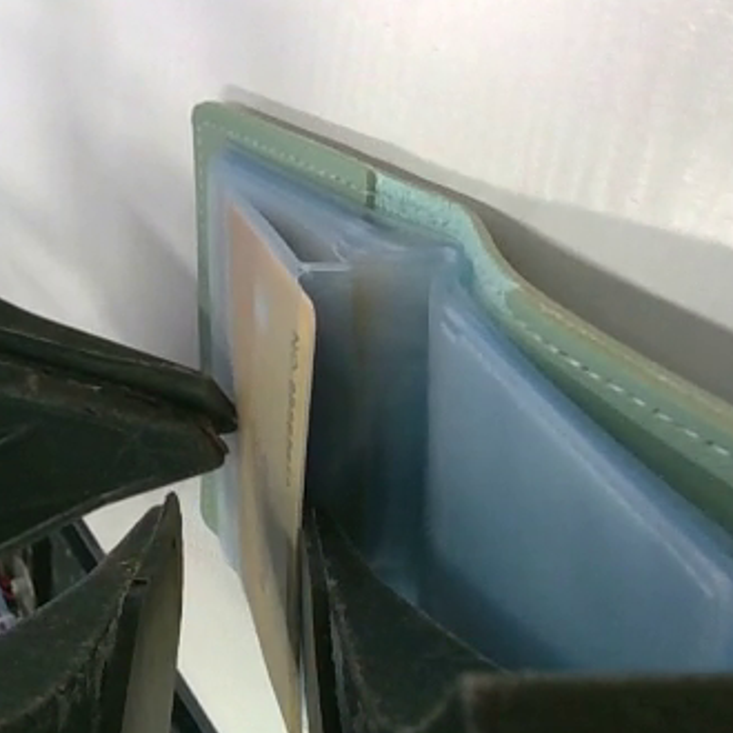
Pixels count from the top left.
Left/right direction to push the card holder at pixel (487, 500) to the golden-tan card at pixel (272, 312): left.
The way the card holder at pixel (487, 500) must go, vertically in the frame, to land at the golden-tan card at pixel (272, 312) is up.
